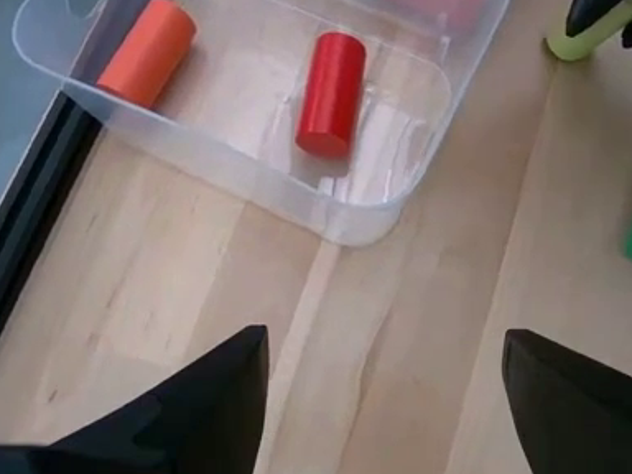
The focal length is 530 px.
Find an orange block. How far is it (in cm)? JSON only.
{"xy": [153, 48], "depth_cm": 29.0}
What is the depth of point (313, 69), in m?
0.284
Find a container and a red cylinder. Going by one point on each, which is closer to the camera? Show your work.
Container: pixel (260, 2), depth ≈ 32.8 cm
Red cylinder: pixel (326, 125), depth ≈ 27.2 cm
Depths: 27.2 < 32.8
Closer: red cylinder
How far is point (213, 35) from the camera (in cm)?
32.3
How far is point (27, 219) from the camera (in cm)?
28.0
